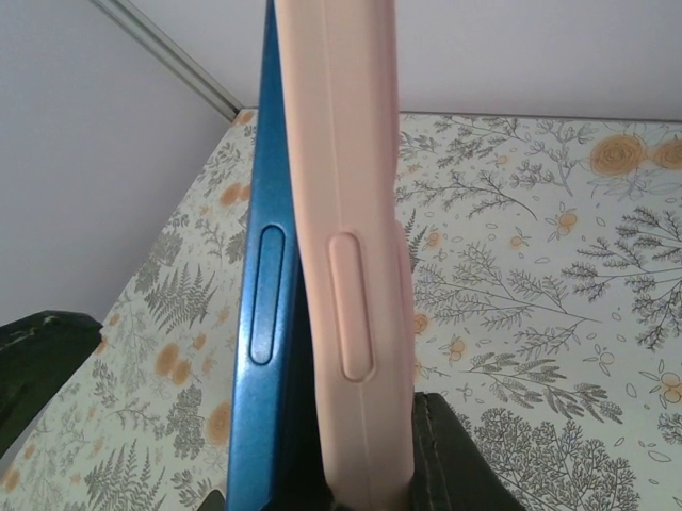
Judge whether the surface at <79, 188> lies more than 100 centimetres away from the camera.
nope
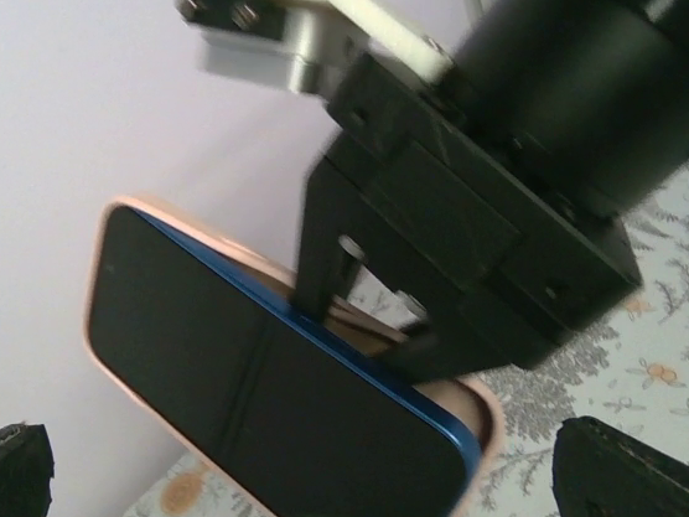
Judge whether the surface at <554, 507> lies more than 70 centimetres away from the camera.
nope
